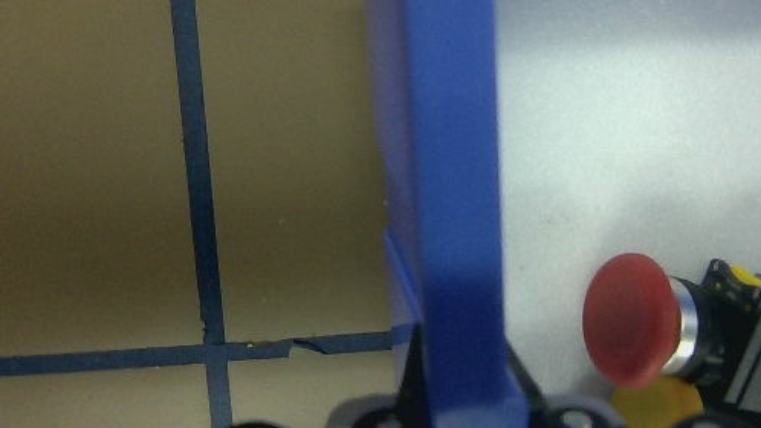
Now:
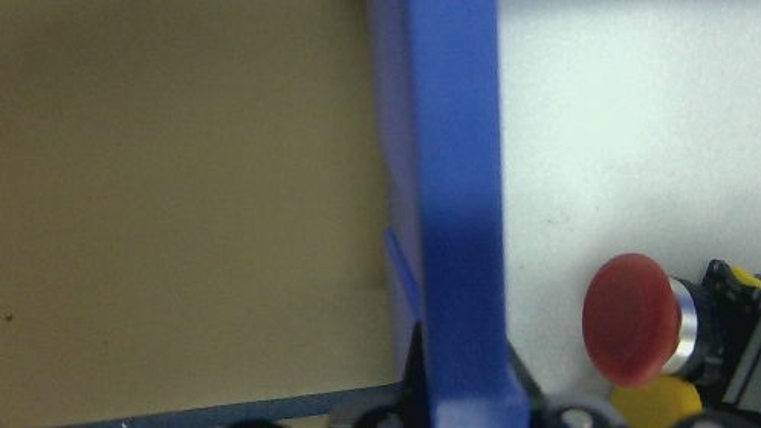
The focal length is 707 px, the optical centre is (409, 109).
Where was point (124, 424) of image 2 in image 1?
out of view
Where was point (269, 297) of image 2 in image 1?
out of view
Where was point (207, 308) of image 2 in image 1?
out of view
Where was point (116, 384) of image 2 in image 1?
out of view
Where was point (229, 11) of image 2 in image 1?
out of view
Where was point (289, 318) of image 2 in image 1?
out of view
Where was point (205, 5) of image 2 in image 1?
out of view
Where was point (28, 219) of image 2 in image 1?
out of view
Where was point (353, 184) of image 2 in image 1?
out of view
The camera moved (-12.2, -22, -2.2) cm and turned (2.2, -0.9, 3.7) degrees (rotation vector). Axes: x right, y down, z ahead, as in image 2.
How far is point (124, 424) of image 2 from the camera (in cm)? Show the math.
Match in image 1: out of view, so can't triangulate
Depth ≈ 29.2 cm
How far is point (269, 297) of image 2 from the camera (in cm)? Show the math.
Match in image 1: out of view, so can't triangulate
Depth ≈ 28.8 cm
